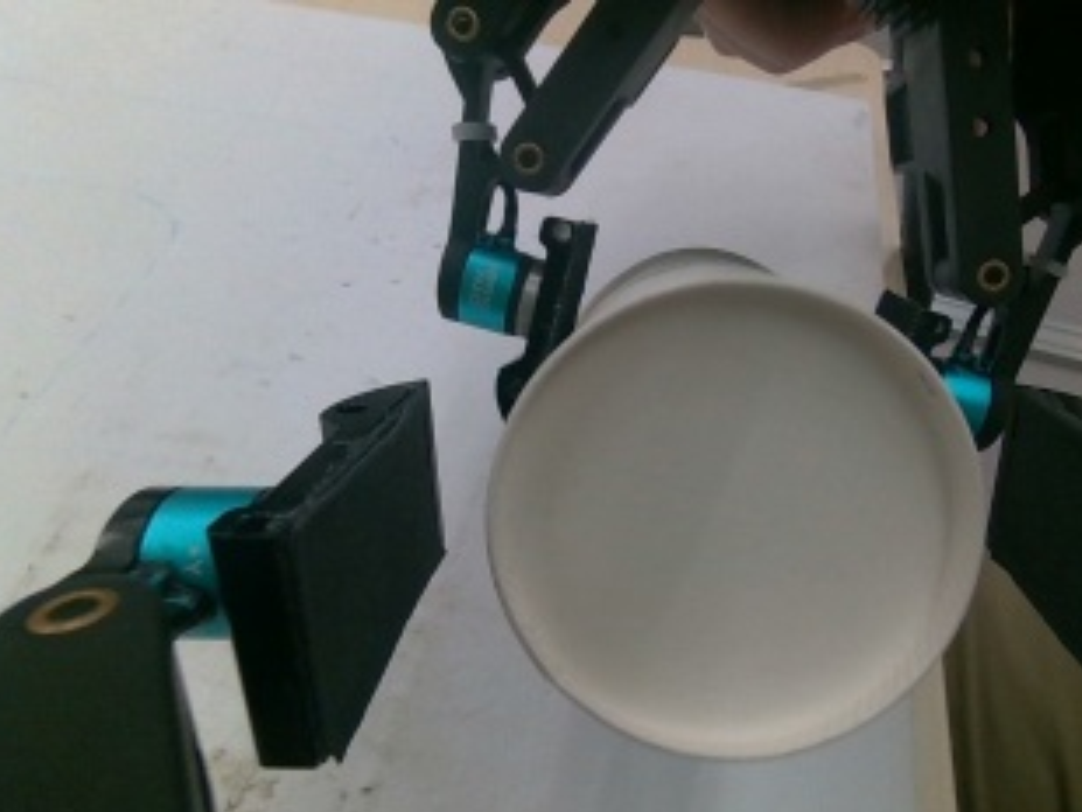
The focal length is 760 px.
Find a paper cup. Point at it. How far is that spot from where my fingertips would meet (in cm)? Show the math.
Where the fingertips would meet: pixel (712, 470), depth ≈ 11.4 cm
Paper cup: pixel (737, 509), depth ≈ 8.4 cm
Forward = object depth - fingertip depth = 8.4 - 11.4 = -3.0 cm
Right of the fingertips ≈ 0.0 cm
Down from the fingertips ≈ 0.2 cm
Distance = sqrt(forward^2 + right^2 + down^2) = sqrt((-3.0)^2 + 0.0^2 + 0.2^2) = 3.0 cm
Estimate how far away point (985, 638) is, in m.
0.340
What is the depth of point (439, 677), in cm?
21.4
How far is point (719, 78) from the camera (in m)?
0.444
